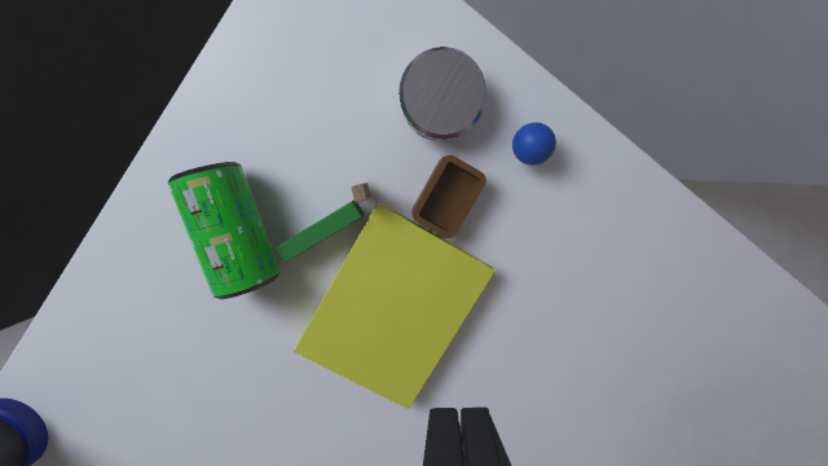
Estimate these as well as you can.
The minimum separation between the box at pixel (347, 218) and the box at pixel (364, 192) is 0.5 centimeters.
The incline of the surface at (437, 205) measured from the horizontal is 0 deg.
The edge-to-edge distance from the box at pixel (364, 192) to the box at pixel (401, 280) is 1.0 centimeters.
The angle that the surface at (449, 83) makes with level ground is 0 deg.
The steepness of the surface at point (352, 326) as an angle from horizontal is 0 deg.
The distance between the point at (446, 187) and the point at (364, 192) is 9.8 centimeters.
